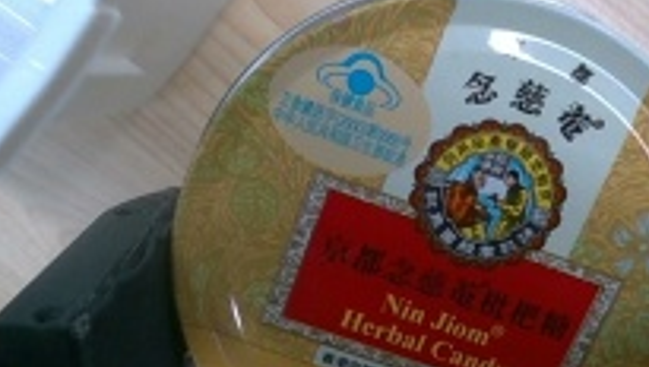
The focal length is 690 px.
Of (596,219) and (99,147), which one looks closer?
(596,219)

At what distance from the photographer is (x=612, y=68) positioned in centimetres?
6.6

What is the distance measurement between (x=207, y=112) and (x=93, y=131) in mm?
42

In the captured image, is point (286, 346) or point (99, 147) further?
point (99, 147)

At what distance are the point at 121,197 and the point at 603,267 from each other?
0.214 metres

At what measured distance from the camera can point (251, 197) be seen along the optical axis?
72mm

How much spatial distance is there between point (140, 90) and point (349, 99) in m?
0.169

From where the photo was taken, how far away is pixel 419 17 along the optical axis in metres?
0.067

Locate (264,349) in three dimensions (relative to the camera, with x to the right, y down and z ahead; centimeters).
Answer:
(-0.6, 1.8, 7.6)

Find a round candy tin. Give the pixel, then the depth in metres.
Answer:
[451,242], 0.071 metres

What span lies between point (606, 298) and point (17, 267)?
241mm

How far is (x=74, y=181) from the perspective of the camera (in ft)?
0.848

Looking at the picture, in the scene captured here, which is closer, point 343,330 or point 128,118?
point 343,330

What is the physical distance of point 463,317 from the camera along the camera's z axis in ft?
0.239

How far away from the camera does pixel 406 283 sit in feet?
0.237

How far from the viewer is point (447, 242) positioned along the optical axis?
0.071 m

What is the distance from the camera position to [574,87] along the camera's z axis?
0.219 ft

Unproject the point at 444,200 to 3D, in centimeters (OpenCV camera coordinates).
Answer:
(1.2, 0.2, 7.0)
